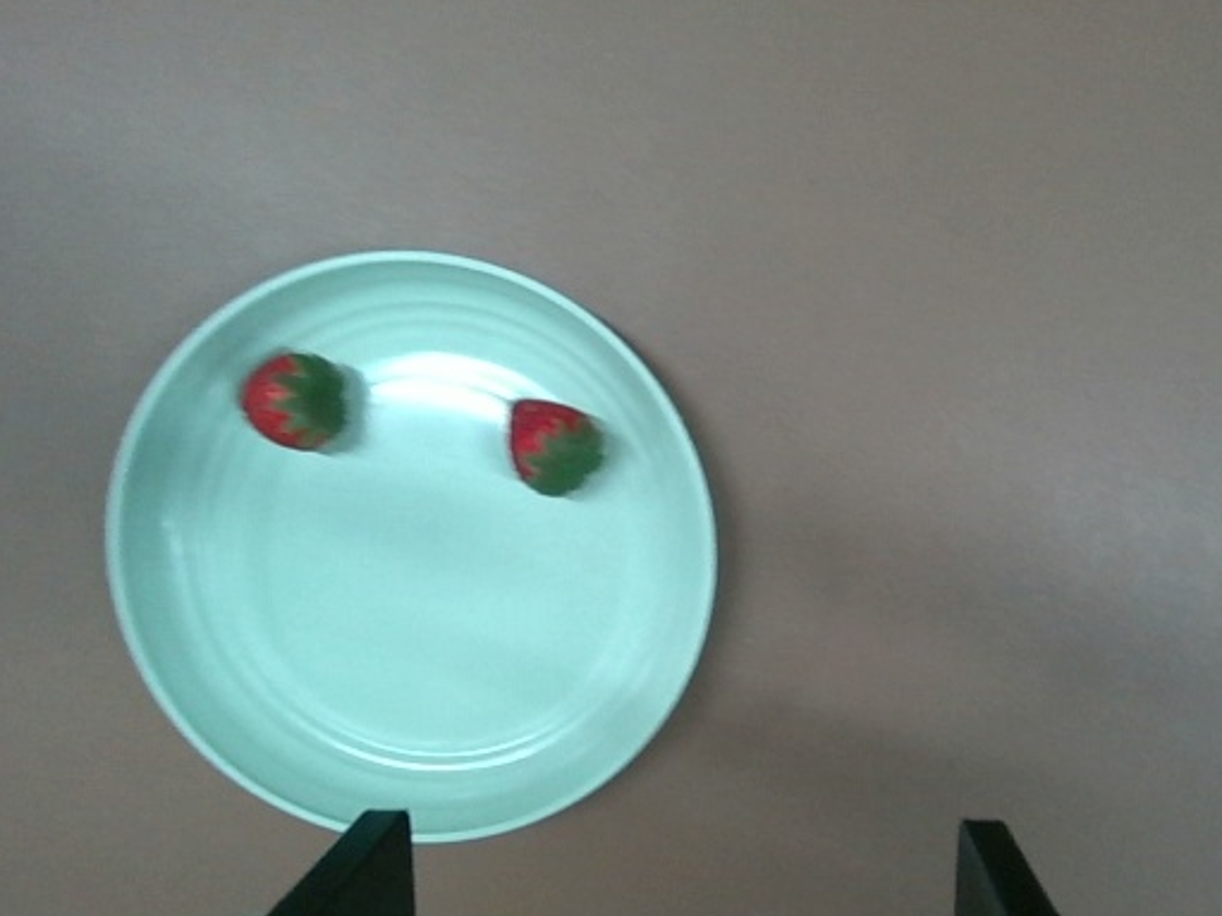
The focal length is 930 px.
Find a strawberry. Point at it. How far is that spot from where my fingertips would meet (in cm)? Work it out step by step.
Where the fingertips would meet: at (685, 870), depth: about 16.4 cm
Strawberry: at (553, 438), depth: about 29.8 cm
Ahead = object depth - fingertip depth = 29.8 - 16.4 = 13.4 cm
Right of the fingertips: about -5.1 cm
Down from the fingertips: about -8.8 cm
Total distance = sqrt(ahead^2 + right^2 + down^2) = sqrt(13.4^2 + (-5.1)^2 + (-8.8)^2) = 16.8 cm
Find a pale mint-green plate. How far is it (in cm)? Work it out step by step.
Location: (379, 627)
Opposite edges: (111, 500), (714, 588)
Size in the image = sqrt((714 - 111)^2 + (588 - 500)^2) = 609 px
Physical size: about 19.9 cm
Distance = focal length * physical size / size in the image = 930 * 19.9 / 609 = 30.4 cm
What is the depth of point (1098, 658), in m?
0.351
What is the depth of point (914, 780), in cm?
35.4
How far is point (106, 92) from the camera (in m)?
0.308
